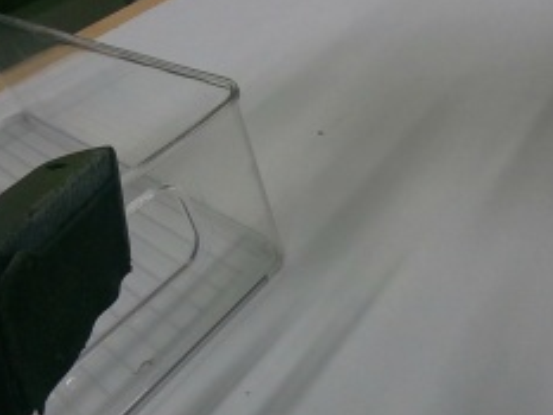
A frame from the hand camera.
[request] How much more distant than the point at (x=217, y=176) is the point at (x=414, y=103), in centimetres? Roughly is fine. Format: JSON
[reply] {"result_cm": 11}
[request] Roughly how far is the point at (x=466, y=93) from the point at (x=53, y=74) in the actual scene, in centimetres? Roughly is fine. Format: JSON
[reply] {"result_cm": 21}
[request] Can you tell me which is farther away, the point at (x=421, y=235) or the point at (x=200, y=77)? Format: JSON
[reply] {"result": "point at (x=421, y=235)"}
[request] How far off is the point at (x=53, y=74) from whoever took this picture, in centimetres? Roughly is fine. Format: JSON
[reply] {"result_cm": 27}
